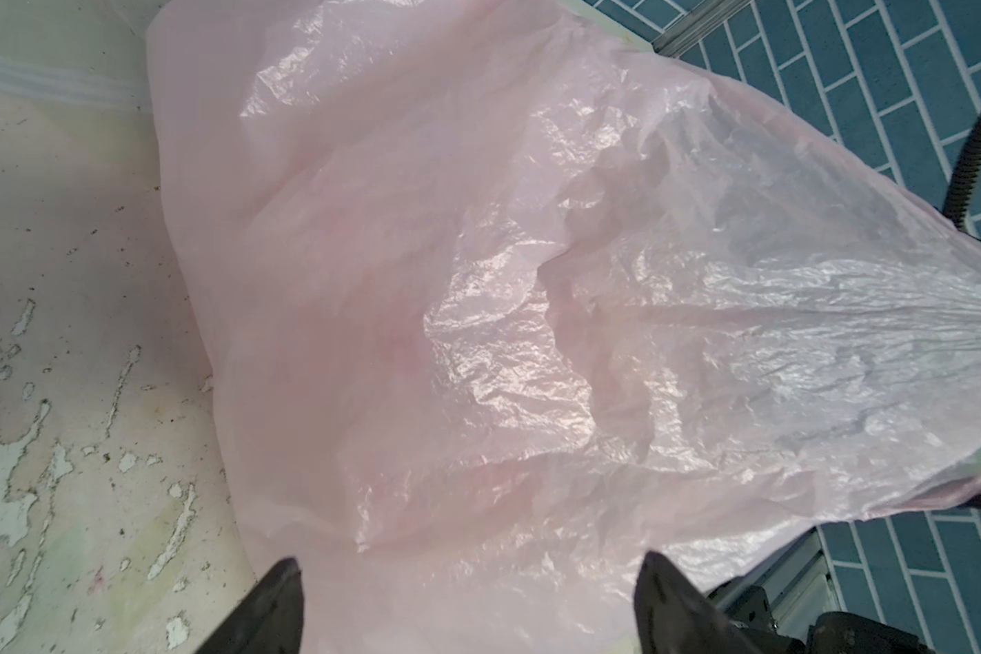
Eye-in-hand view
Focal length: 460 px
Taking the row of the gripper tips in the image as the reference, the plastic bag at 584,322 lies above it.
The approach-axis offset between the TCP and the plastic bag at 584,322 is 0.065 m.
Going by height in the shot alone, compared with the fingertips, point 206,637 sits lower.
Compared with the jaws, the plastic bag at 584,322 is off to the right.
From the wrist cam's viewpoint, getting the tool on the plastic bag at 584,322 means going up.
